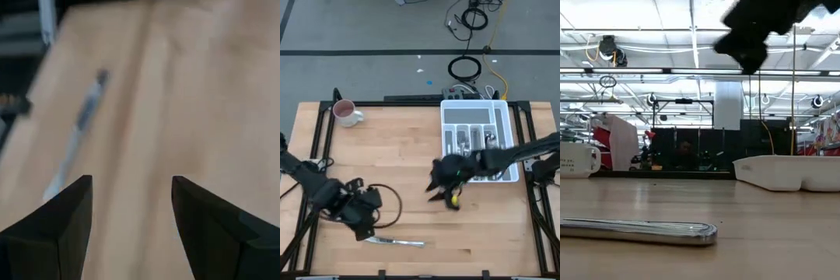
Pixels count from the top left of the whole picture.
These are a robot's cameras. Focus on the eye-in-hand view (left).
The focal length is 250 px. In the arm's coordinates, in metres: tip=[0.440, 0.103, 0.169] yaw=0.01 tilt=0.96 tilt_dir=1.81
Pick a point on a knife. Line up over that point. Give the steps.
Knife: pixel (78, 133)
Going straight down, the gripper lands at: (173, 248)
Offset right in the picture ~ -0.110 m
Offset up in the picture ~ 0.152 m
Picture right, in the arm's axes = (cos(yaw), sin(yaw)) = (cos(0.01), sin(0.01)) = (1.000, 0.010)
Picture up, in the arm's axes = (-sin(yaw), cos(yaw)) = (-0.010, 1.000)
Move = offset right * picture right + offset up * picture up = -0.110 * (1.000, 0.010) + 0.152 * (-0.010, 1.000) = (-0.112, 0.151) m
Goal = tip + move = (0.440, 0.103) + (-0.112, 0.151) = (0.328, 0.254) m
Distance to move = sqrt((-0.112)**2 + 0.151**2) = 0.188 m
Already lined up (within 0.02 m)? 0.188 >= 0.02, so no
